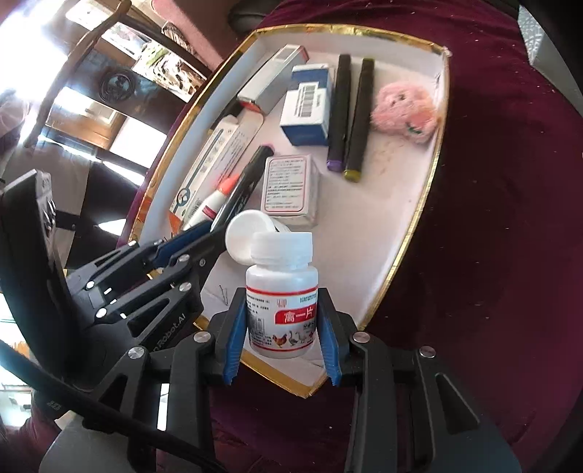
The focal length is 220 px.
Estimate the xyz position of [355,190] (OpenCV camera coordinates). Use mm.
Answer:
(55, -40, 162)

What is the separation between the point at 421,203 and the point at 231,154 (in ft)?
0.545

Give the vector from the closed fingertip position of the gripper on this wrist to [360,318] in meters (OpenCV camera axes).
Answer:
(0.054, 0.019, 0.020)

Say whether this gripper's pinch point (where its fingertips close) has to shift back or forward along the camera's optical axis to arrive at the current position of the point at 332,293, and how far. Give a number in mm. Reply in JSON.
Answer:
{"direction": "forward", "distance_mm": 31}

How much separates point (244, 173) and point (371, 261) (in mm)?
124

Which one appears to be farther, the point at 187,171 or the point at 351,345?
the point at 187,171

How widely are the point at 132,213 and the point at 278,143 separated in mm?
224

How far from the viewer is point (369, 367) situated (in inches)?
2.44

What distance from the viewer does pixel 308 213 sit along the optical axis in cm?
14.4

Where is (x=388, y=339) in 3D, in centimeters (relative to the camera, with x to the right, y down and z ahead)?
(7.7, 7.1, 14.0)

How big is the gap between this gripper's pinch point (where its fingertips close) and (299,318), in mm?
32

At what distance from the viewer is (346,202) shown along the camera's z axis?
0.539 ft

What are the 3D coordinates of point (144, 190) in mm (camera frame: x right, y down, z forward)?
(-181, -67, 247)

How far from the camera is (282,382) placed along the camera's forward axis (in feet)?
0.416

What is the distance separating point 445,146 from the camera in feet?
0.444

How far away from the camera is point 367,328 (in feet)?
0.485

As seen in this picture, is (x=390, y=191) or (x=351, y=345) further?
(x=390, y=191)

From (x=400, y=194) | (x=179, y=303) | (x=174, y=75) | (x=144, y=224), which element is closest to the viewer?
(x=179, y=303)

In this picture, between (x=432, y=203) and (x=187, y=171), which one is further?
(x=187, y=171)

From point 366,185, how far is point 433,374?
139 mm

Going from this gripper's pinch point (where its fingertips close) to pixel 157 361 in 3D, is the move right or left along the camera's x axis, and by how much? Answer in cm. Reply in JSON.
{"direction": "left", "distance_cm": 4.9}

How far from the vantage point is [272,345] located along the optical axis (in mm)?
98

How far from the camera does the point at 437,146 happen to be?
108 millimetres

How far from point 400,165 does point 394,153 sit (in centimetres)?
1.1

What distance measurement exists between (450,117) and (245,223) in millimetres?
188

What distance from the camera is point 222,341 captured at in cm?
7.8

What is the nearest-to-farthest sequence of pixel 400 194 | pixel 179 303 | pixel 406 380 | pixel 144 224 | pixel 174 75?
pixel 406 380, pixel 179 303, pixel 400 194, pixel 144 224, pixel 174 75
